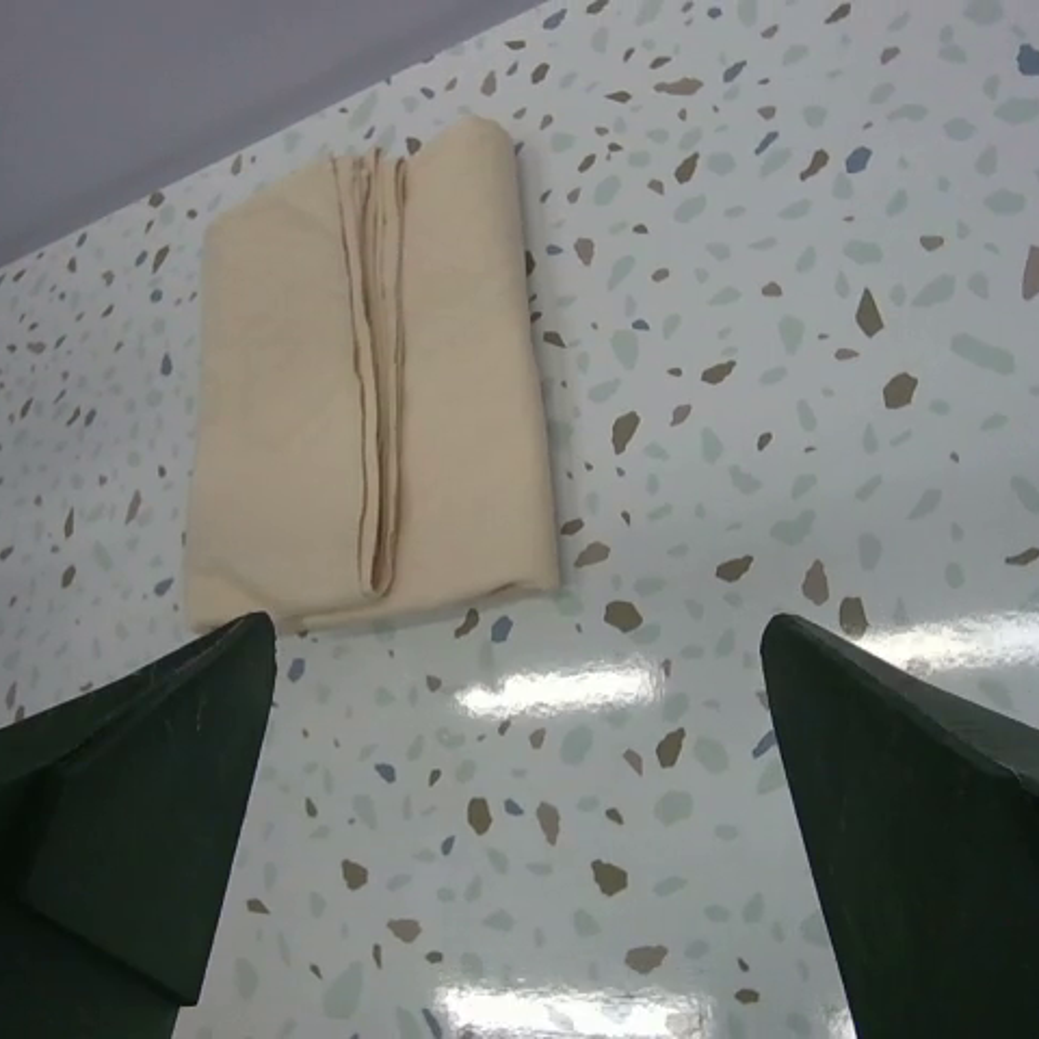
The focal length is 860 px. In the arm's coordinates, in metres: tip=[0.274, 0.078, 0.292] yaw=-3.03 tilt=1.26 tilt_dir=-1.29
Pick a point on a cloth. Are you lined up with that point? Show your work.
Cloth: pixel (371, 485)
Spot straight below the gripper: (813, 755)
Offset right in the picture ~ -0.223 m
Offset up in the picture ~ 0.157 m
Picture right, in the arm's axes = (cos(yaw), sin(yaw)) = (cos(-3.03), sin(-3.03)) = (-0.994, -0.111)
Picture up, in the arm's axes = (-sin(yaw), cos(yaw)) = (0.111, -0.994)
Move = offset right * picture right + offset up * picture up = -0.223 * (-0.994, -0.111) + 0.157 * (0.111, -0.994) = (0.239, -0.131) m
New position = tip + move = (0.274, 0.078) + (0.239, -0.131) = (0.513, -0.053) m
Distance to move = sqrt(0.239**2 + (-0.131)**2) = 0.273 m
Lined up (within 0.02 m)? 0.273 >= 0.02, so no
